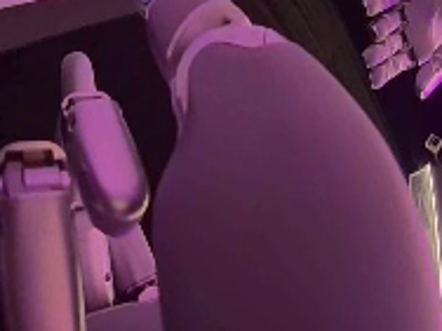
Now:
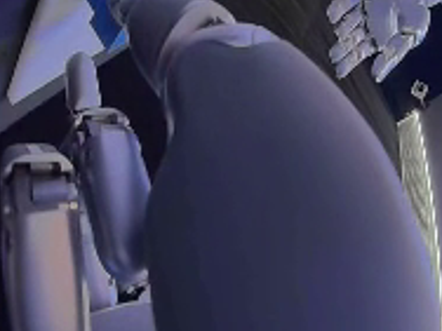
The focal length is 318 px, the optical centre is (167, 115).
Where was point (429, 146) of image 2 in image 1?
[439, 206]
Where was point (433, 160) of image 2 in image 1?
out of view
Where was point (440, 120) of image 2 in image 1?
out of view
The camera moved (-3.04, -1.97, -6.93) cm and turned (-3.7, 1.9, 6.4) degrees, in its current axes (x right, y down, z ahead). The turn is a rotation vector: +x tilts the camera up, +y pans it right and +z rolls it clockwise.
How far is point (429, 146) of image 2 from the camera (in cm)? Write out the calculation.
Match in image 1: (439, 206)
Lens distortion: too large to triangulate
Depth: about 222.1 cm
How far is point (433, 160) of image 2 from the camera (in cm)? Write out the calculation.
Match in image 1: out of view, so can't triangulate
Depth: about 206.1 cm
